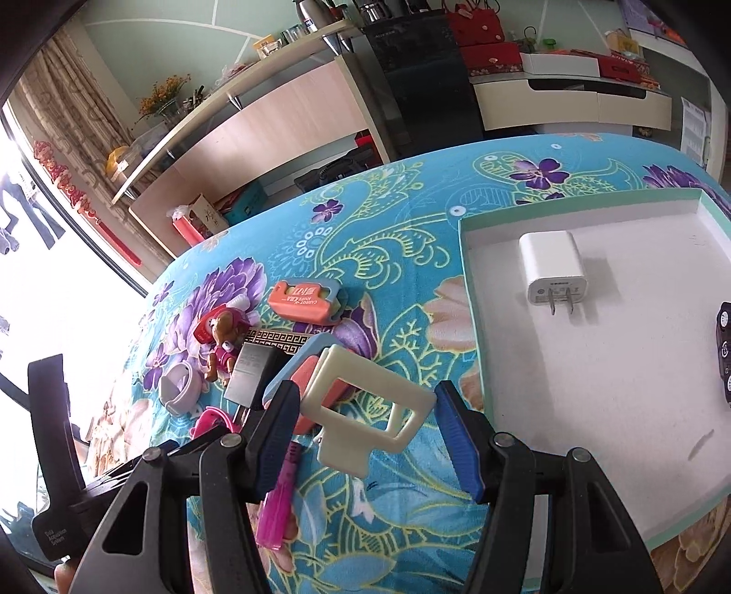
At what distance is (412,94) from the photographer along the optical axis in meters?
0.847

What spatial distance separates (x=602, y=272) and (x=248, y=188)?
177.0cm

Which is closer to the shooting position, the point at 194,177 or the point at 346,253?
the point at 346,253

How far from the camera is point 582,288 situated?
133mm

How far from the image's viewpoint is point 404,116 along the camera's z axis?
0.934 meters

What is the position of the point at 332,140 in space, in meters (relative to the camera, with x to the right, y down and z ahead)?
(-0.160, -0.870, 1.202)

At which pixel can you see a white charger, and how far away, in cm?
[553, 274], 13.6 cm

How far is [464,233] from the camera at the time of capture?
0.197 m

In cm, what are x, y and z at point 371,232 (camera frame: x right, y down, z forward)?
(0.7, -8.0, 26.6)

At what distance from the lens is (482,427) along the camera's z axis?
0.268 ft

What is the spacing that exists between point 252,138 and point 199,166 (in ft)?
1.329

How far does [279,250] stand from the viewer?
318mm

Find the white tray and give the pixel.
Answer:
(608, 366)

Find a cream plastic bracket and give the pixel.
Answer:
(370, 411)

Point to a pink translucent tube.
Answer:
(279, 503)

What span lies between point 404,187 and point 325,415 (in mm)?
259

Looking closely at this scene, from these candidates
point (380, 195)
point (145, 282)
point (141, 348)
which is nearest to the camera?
point (380, 195)

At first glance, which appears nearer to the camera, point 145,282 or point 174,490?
point 174,490

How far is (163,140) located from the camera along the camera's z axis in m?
0.734

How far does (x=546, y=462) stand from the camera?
0.065 m

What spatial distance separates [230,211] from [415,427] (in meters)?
1.601
